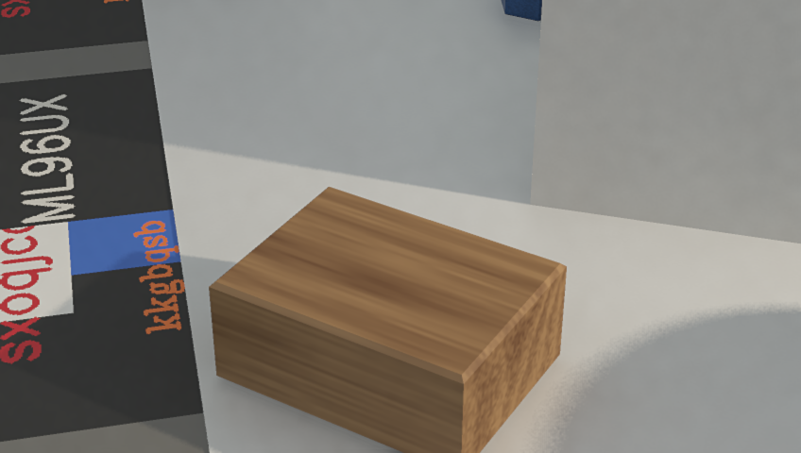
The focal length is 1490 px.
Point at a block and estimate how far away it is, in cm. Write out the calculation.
Pixel: (389, 324)
Edge pixels: (225, 272), (541, 377)
Span in the image = √((541 − 225)² + (377 − 272)²) = 333 px
Actual span ≈ 6.9 cm
Distance from the camera = focal length × actual span / span in the image = 1490 × 6.9 / 333 = 30.9 cm
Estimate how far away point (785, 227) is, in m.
0.36
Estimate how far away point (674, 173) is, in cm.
35.7
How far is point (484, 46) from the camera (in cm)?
44.5
